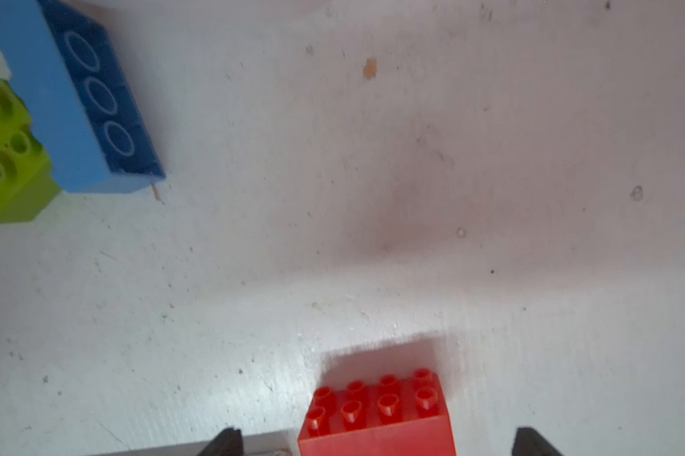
In a Cartesian frame with y pointing up over the image, would subtracting the y of the hollow-side-up blue brick at <68, 83> from the y of the studs-up red brick at <374, 427> give a positive or negative number?
=> negative
For someone standing opposite the camera and facing it, is the studs-up red brick at <374, 427> to their right or left of the hollow-side-up blue brick at <68, 83>?
=> left
From the camera's view, to which side is the gripper displaced from the hollow-side-up blue brick at <68, 83>, right or left?
=> right
If the photo were flipped upside down, which of the hollow-side-up blue brick at <68, 83> or the studs-up red brick at <374, 427> would end up nearer the bottom edge?
=> the hollow-side-up blue brick
